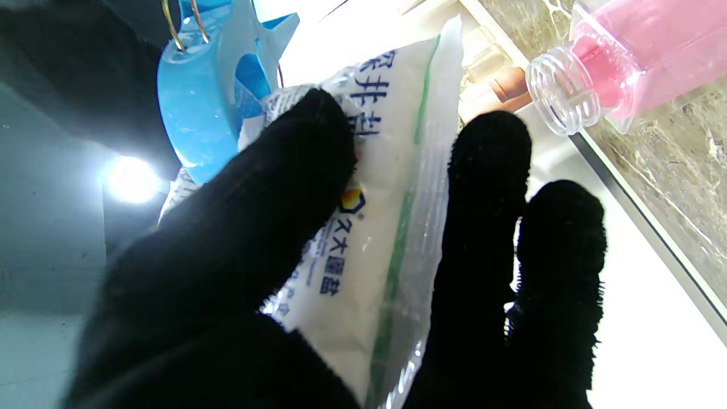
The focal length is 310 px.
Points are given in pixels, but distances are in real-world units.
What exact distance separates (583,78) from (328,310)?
0.527 feet

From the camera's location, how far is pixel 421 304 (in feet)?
0.280

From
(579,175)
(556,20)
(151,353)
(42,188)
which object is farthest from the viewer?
(42,188)

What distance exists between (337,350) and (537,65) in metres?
0.172

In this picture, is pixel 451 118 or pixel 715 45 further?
pixel 715 45

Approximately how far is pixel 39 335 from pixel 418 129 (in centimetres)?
252.5

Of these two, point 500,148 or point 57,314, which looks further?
point 57,314

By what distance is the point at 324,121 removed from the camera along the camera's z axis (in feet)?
0.244

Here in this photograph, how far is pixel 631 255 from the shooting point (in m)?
0.494

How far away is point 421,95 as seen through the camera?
0.087 meters

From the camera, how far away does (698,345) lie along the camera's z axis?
16.83 inches

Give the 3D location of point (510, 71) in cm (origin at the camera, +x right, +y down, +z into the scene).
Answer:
(31.3, -30.2, 67.8)

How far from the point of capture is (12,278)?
160.7cm

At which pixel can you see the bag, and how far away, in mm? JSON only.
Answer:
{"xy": [364, 188], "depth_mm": 84}

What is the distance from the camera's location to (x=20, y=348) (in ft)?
5.182

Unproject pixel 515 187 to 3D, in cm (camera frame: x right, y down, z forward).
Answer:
(3.9, -0.6, 8.1)

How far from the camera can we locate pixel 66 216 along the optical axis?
6.242ft

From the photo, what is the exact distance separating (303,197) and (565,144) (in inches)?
25.95
